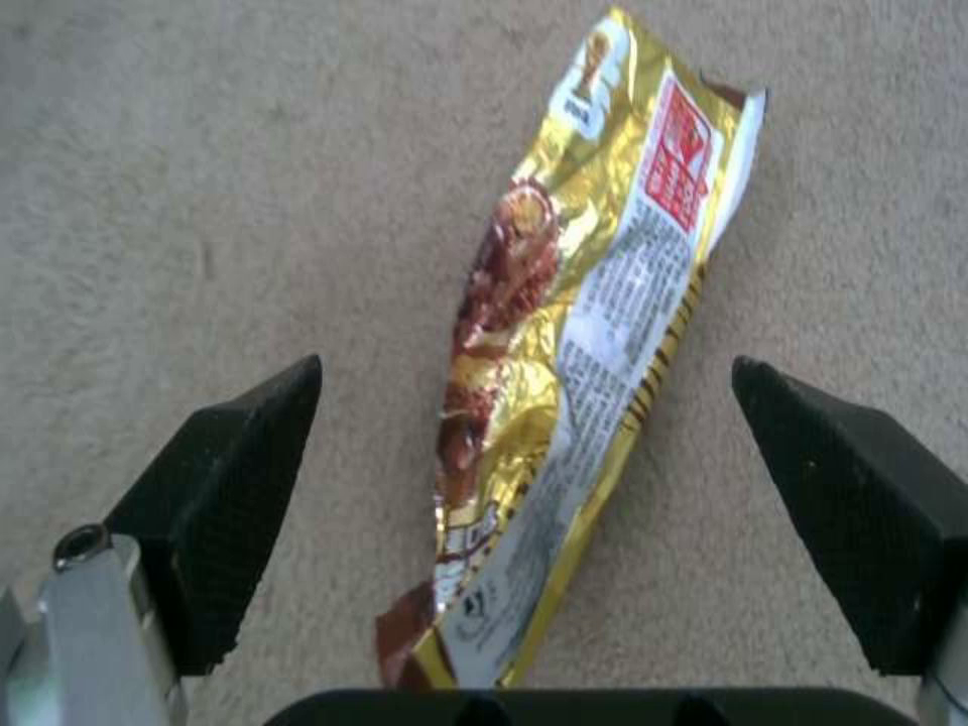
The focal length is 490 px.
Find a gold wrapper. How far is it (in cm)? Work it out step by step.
Pixel: (565, 333)
Edge pixels: (454, 325), (649, 410)
Size in pixels = sqrt((649 - 454)^2 + (410 - 325)^2) = 213 px
Real size: about 6.5 cm
Depth = focal length * real size / size in pixels = 490 * 6.5 / 213 = 15.0 cm
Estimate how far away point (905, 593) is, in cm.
7.3
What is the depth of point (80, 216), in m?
0.195
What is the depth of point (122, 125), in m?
0.202
